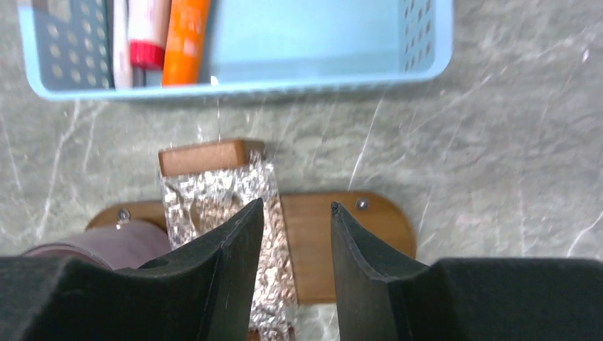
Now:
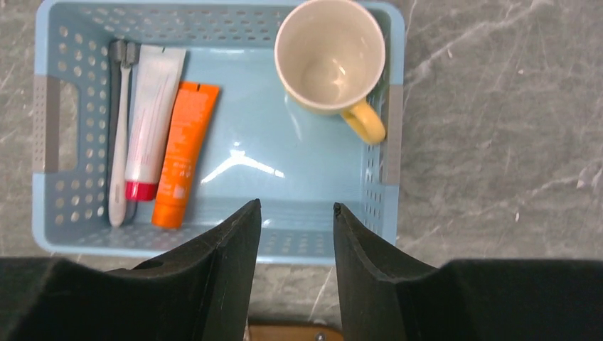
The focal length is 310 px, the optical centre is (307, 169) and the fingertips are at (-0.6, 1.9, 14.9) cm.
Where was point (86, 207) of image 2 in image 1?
[88, 70]
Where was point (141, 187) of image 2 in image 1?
[147, 48]
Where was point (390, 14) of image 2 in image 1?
out of view
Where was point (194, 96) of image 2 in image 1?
out of view
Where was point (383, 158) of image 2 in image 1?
out of view
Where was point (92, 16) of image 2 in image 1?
out of view
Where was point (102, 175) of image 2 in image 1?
[103, 42]
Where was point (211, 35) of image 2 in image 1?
out of view
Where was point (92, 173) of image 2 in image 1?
[90, 34]
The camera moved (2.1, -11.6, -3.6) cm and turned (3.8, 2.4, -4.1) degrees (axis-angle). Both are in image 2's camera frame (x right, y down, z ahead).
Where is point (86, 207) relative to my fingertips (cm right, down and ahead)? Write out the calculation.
In image 1: (88, 70)
Lens distortion: small
Without the rotation = (88, 70) rotated by (-3.8, -2.4, 4.1) degrees = (80, 74)
Parallax in y = 74 - 207 = -133 px
Pixels from centre = 74 - 169 = -95 px
Depth = (focal length * move down - pixels from centre * move ahead) / parallax = (310 * (-11.6) - (-95) * (-3.6)) / (-133) = (-3596 - 342) / (-133) = -3938 / (-133) = 29.6 cm
Right of the camera ~ -21.4 cm
Down from the camera ~ 3.8 cm
Offset = (right, down, depth) - fingertips = (-21.4, 3.8, 29.6) - (-0.6, 1.9, 14.9) = (-20.8, 1.9, 14.7) cm
Between the fingers? no
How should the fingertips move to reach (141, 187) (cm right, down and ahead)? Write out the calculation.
In image 1: (147, 48)
Lens distortion: small
Without the rotation = (147, 48) rotated by (-3.8, -2.4, 4.1) degrees = (143, 57)
Parallax in y = 57 - 187 = -130 px
Pixels from centre = 57 - 169 = -112 px
Depth = (focal length * move down - pixels from centre * move ahead) / parallax = (310 * (-11.6) - (-112) * (-3.6)) / (-130) = (-3596 - 403.2) / (-130) = -3999.2 / (-130) = 30.8 cm
Right of the camera = (x - centre x) * depth / focal length = (141 - 307) * 30.8 / 310 = -16.5 cm
Down from the camera = (y - centre y) * depth / focal length = (187 - 169) * 30.8 / 310 = 1.8 cm
Offset = (right, down, depth) - fingertips = (-16.5, 1.8, 30.8) - (-0.6, 1.9, 14.9) = (-15.9, -0.1, 15.9) cm
Between the fingers? no
